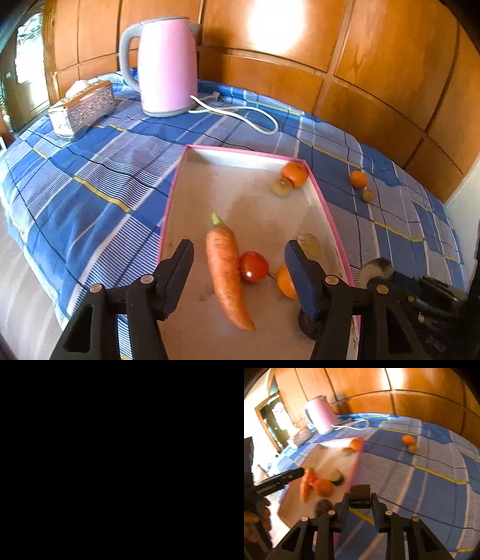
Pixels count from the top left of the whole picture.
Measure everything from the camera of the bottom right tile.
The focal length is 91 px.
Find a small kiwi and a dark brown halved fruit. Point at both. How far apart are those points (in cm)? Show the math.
Small kiwi: at (413, 448), depth ~ 20.6 cm
Dark brown halved fruit: at (360, 493), depth ~ 11.4 cm
Offset in the image plane ~ 16.5 cm
Depth offset = 20.6 - 11.4 = 9.2 cm
Straight-line distance = sqrt(offset in the image plane**2 + depth offset**2) = sqrt(16.5**2 + 9.2**2) = 18.9 cm
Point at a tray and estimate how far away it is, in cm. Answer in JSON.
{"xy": [357, 462], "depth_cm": 21.0}
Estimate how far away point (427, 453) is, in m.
0.202
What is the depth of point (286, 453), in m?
0.586
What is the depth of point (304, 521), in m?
0.061
